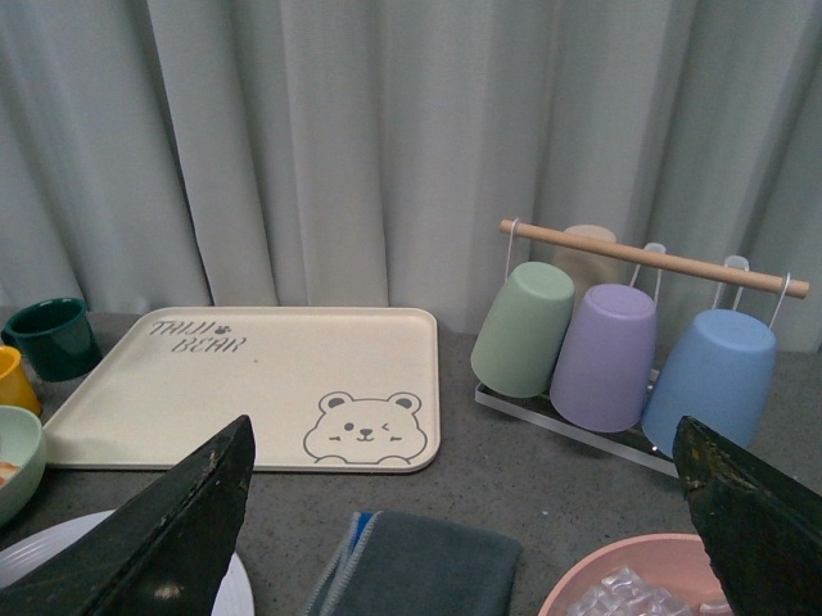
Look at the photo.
Q1. Which way, up or down in its own camera frame, should the end effector shift to point directly at the plate near <27, 555>?
A1. down

Q2. how far are the fingertips from the cup rack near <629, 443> in mm? Number only.
A2. 414

Q3. sideways offset the plate near <27, 555> vs gripper
(Unit: mm) Number only. Use signs: + is right.
A3. -282

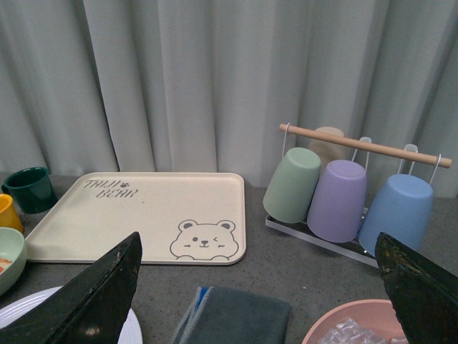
Q4. Which way, up or down in its own camera frame, should the end effector shift to point directly at the cup rack near <352, 250>?
A4. down

Q5. how far are the fingertips from the plate near <131, 332> in mm? Number only.
A5. 301

Q6. sideways offset the cup rack near <352, 250> vs gripper
(Unit: mm) Number only. Use signs: + is right.
A6. 188

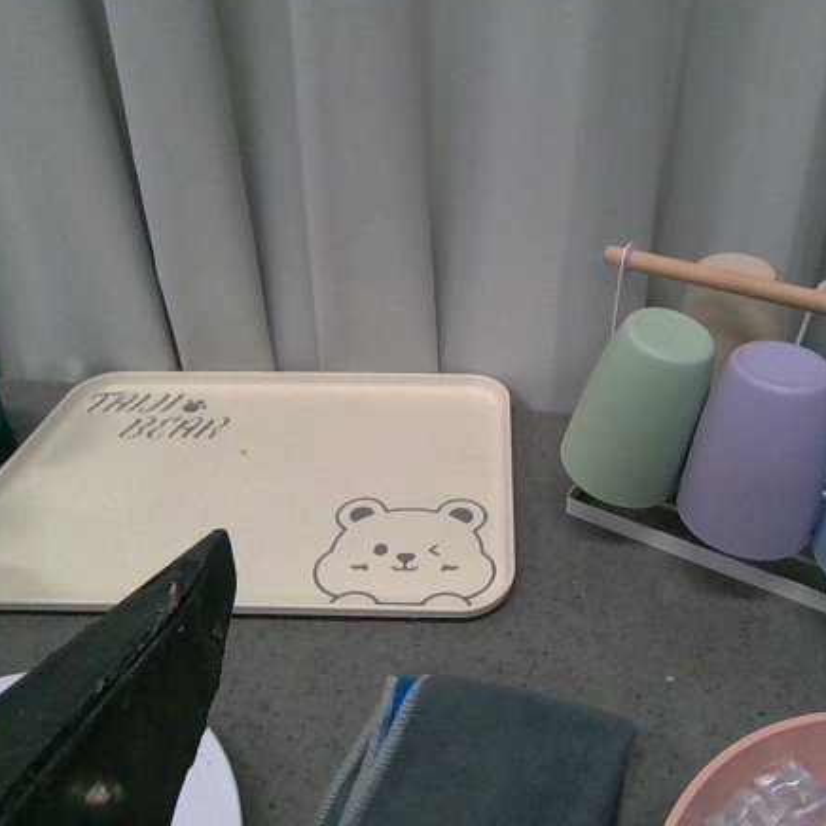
Q7. Which way, up or down in its own camera frame, should the end effector shift to point directly at the cup rack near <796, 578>?
A7. down

Q8. how far are the fingertips from the plate near <211, 777> in mm? Number only.
A8. 303

Q9. sideways offset the cup rack vs gripper
(Unit: mm) Number only. Count right as positive.
A9. 190

